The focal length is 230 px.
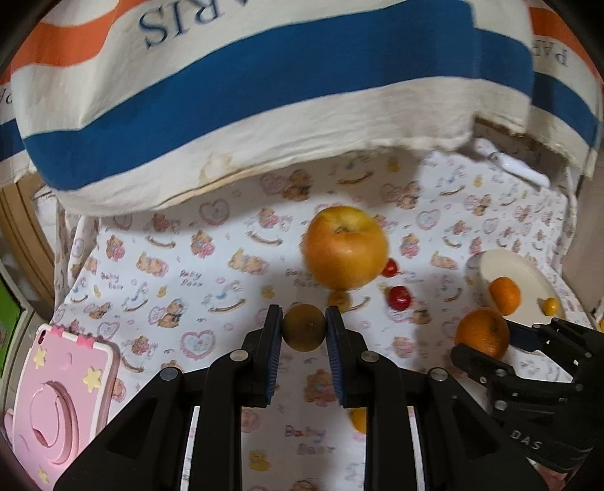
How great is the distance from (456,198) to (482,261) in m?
0.096

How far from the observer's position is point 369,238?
20.6 centimetres

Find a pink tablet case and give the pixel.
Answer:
[56, 407]

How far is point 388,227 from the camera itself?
0.907 feet

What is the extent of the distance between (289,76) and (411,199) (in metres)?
0.196

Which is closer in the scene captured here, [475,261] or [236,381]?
[236,381]

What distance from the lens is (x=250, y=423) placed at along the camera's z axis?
139 millimetres

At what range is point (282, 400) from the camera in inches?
6.14

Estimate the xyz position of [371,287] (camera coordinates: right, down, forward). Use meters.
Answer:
(0.080, 0.040, 0.252)

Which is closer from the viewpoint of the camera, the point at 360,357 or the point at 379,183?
the point at 360,357

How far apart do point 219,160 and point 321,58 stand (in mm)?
106

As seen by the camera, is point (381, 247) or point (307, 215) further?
point (307, 215)

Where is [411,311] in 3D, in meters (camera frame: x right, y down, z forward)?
(0.120, 0.064, 0.224)

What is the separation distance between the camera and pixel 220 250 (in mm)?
268

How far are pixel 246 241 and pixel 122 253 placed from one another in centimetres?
17.7

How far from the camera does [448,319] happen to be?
21.3cm

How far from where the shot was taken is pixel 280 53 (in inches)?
4.59

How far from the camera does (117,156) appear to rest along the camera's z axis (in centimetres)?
13.4

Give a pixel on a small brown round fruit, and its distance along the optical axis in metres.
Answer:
[304,328], 0.108 metres
